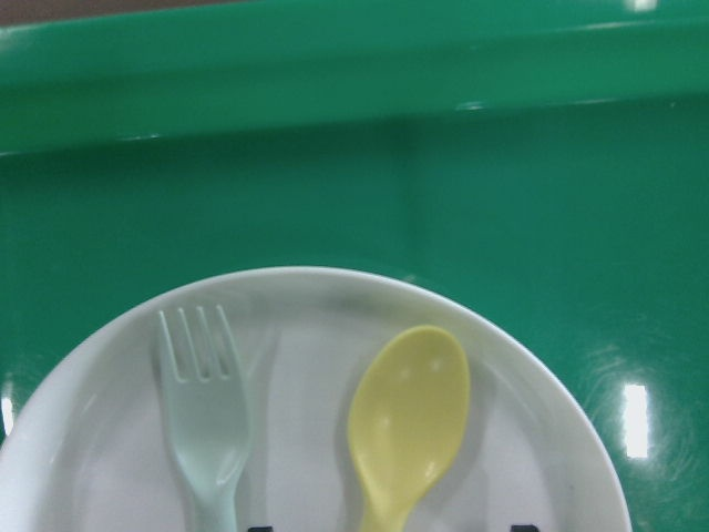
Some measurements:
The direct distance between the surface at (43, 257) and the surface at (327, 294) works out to 88 mm.
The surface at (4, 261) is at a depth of 156 mm.
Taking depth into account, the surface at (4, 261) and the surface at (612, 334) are 185 mm apart.
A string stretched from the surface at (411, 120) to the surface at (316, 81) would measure 31 mm.
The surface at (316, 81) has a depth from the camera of 136 mm.
